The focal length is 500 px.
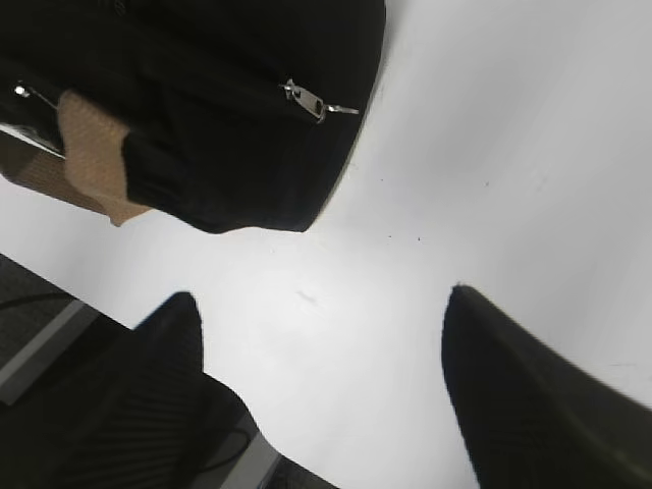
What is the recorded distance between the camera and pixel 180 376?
104mm

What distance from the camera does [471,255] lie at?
0.339 m

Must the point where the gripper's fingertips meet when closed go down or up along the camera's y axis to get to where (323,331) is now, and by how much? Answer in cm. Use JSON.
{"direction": "down", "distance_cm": 5.2}

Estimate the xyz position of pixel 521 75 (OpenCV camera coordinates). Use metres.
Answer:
(0.122, -0.095, 0.319)

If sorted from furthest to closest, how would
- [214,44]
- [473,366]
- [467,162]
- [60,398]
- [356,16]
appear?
[467,162]
[356,16]
[214,44]
[473,366]
[60,398]

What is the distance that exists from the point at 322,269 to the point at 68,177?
18.5 centimetres

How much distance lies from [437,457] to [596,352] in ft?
0.430

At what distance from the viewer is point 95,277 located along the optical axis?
0.397 metres

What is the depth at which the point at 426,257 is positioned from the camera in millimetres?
345

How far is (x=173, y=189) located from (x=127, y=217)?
7.0 centimetres

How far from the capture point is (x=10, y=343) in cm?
125.2

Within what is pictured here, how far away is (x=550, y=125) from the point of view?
32.0 cm

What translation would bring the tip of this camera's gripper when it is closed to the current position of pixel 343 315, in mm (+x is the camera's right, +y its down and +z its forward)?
(12, 39, 240)

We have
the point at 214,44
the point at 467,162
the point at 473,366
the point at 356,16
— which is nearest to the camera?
the point at 473,366

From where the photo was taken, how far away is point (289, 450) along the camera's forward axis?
0.381 meters

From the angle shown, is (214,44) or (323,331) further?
(323,331)

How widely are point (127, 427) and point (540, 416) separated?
63 millimetres

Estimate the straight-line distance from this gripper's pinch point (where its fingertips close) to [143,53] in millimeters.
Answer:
138

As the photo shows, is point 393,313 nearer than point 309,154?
No

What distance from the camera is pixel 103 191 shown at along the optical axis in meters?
0.226

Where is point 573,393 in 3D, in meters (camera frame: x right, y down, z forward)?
(0.037, 0.025, 0.076)

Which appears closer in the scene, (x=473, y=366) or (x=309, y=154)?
(x=473, y=366)

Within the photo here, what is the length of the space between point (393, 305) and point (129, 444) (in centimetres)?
28.5

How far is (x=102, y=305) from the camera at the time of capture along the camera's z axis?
398 mm

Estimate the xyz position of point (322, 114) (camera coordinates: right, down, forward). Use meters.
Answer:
(-0.003, -0.066, 0.295)

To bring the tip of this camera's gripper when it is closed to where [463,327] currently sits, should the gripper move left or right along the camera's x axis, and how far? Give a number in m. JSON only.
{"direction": "right", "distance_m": 0.030}

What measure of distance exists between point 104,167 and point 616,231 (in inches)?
11.78
